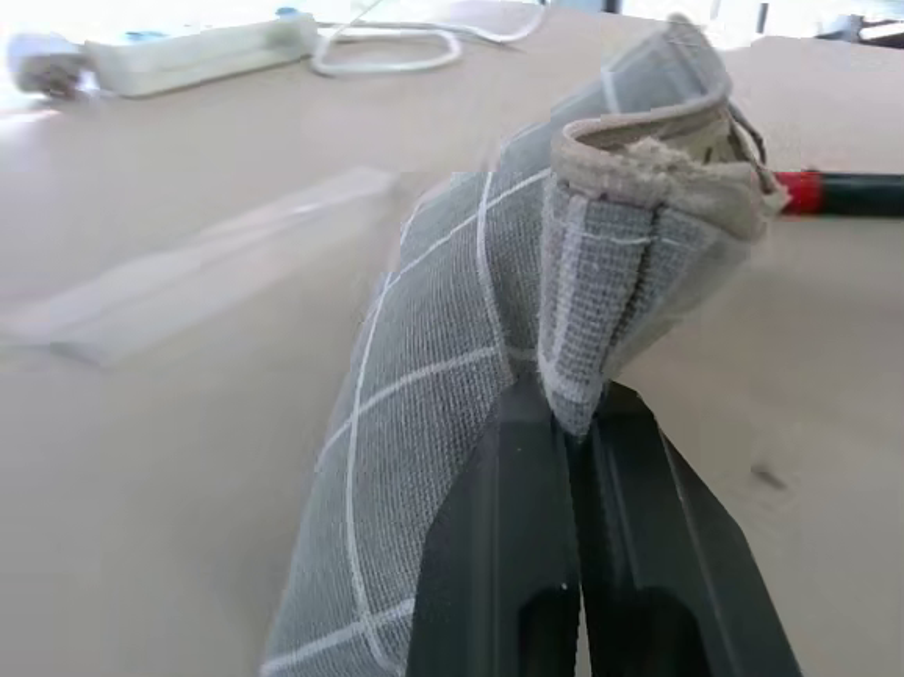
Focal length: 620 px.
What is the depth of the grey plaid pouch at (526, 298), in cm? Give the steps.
True size ≈ 14.1 cm
Edge pixels: (281, 603), (719, 60)
Size in pixels = √((719 - 281)² + (603 - 60)²) = 698 px
Depth = focal length · true size / size in pixels = 620 · 14.1 / 698 = 12.5 cm
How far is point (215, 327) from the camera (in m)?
0.21
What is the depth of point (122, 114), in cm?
40.8
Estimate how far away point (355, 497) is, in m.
0.11
